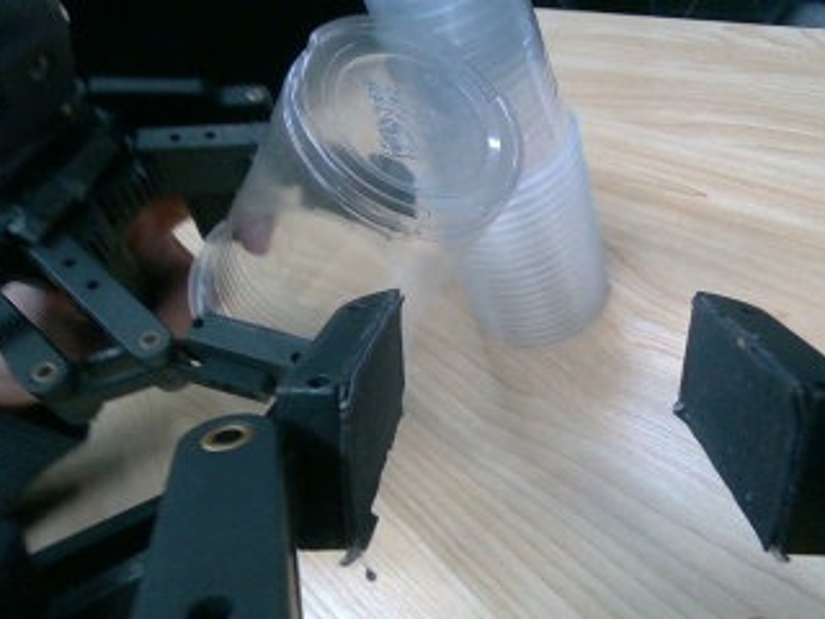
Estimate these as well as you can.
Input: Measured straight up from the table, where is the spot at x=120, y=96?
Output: 16.1 cm
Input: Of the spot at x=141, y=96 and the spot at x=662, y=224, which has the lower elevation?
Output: The spot at x=662, y=224
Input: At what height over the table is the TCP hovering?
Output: 12.2 cm
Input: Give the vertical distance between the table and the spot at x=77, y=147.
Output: 15.8 cm
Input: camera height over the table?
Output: 20.7 cm
